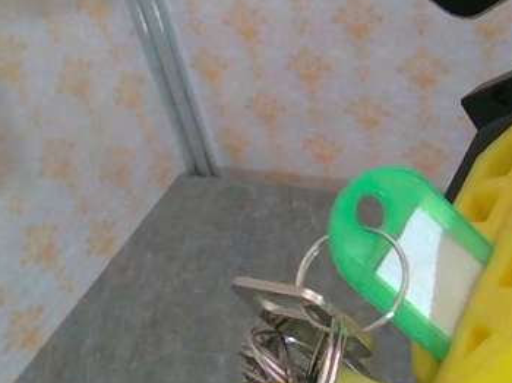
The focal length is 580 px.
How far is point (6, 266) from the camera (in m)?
0.593
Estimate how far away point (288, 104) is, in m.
0.759
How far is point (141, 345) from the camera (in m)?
0.618
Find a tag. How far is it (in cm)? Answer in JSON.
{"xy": [448, 253], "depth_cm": 9.7}
